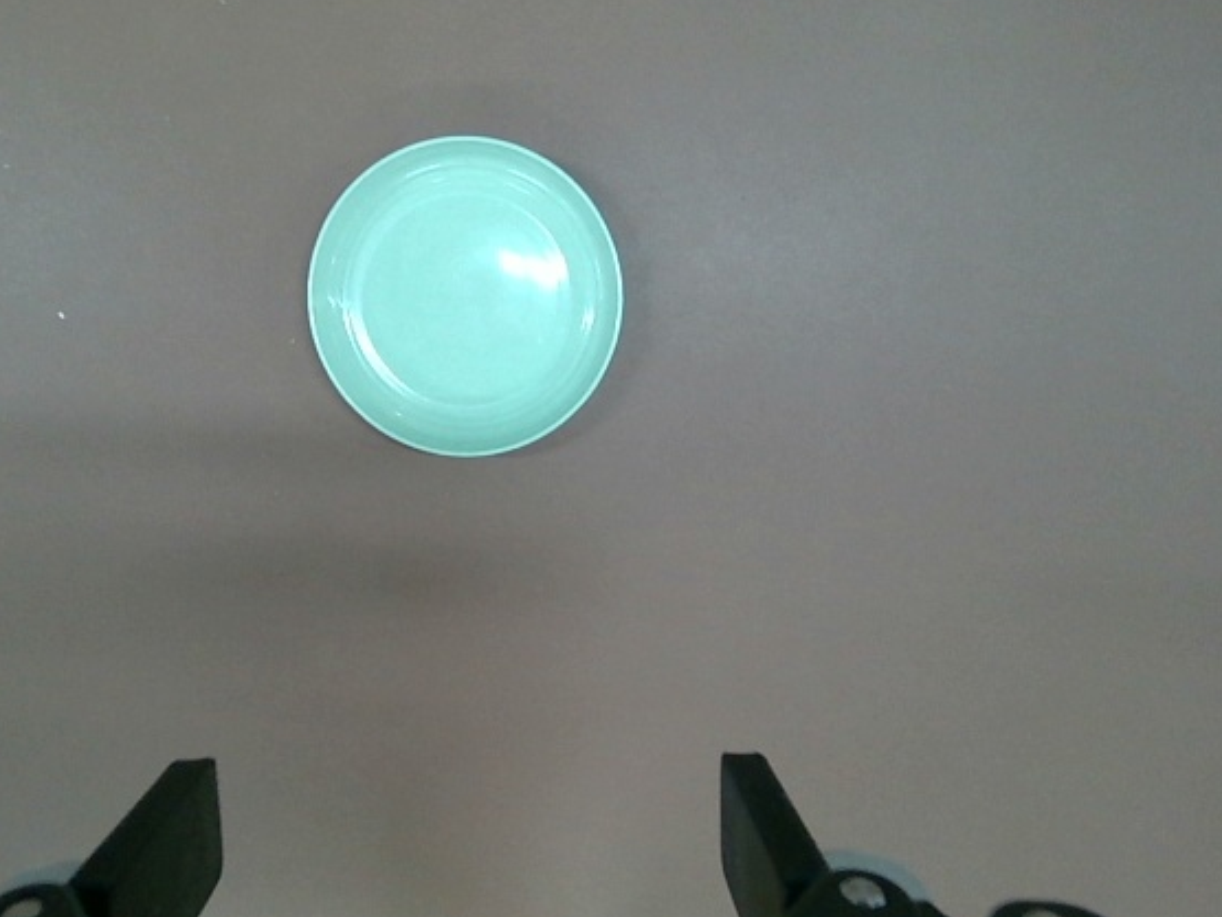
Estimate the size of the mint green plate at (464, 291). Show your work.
Physical span ≈ 20.0 cm
Edges: (464, 137), (464, 456)
Apparent span = 456 - 137 = 319 px
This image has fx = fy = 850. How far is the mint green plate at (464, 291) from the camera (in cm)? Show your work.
Depth = focal length * physical span / apparent span = 850 * 20.0 / 319 = 53.3 cm
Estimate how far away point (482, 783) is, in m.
0.615
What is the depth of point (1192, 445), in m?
0.551
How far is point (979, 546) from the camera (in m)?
0.569
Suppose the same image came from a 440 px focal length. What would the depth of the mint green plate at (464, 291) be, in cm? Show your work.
Depth = focal length * physical span / apparent span = 440 * 20.0 / 319 = 27.6 cm
